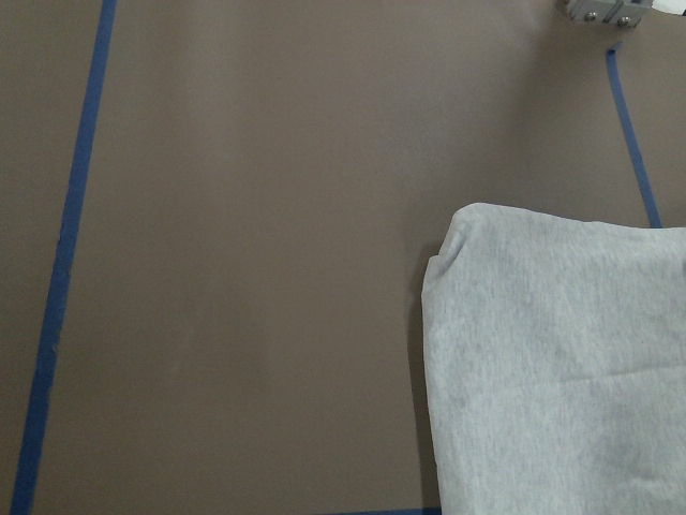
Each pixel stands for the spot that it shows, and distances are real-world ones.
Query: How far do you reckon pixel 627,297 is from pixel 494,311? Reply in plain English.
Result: The Euclidean distance from pixel 627,297 to pixel 494,311 measures 4.0 inches.
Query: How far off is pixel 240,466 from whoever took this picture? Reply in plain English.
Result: The scene depth at pixel 240,466 is 10.2 inches.
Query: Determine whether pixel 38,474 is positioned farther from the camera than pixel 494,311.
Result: no
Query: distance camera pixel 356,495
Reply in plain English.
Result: Measured from the camera, pixel 356,495 is 10.3 inches away.
